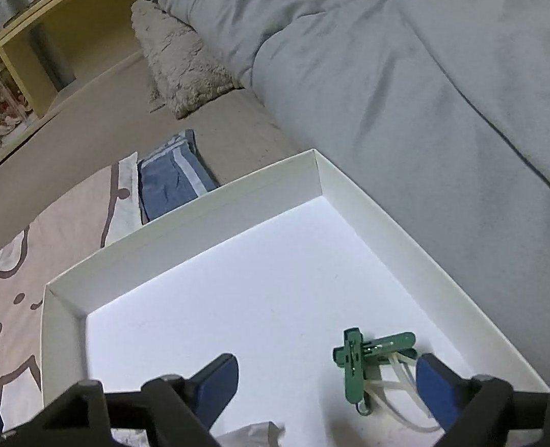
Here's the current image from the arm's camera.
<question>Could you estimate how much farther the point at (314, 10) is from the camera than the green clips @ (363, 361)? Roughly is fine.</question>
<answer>Looks like 185 mm.</answer>
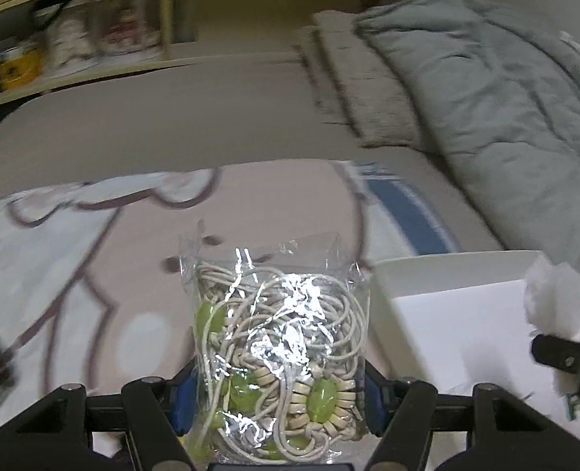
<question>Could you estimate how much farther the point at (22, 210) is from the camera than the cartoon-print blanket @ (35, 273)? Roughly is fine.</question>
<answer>Looks like 58 mm.</answer>
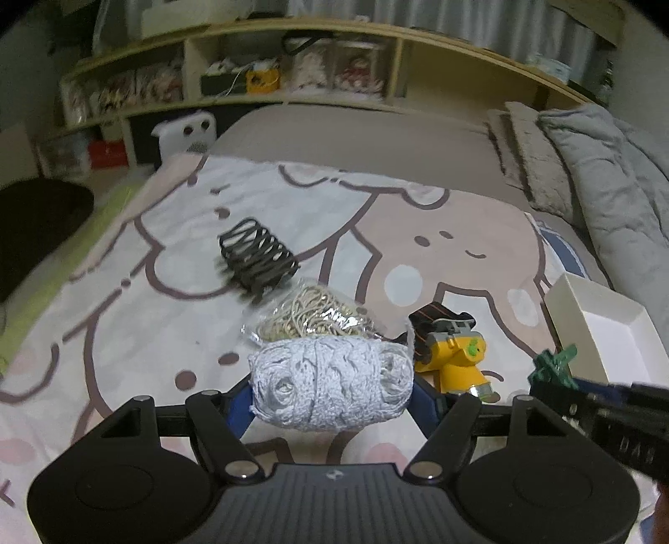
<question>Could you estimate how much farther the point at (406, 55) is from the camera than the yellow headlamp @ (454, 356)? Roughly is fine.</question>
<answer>Looks like 620 mm.</answer>
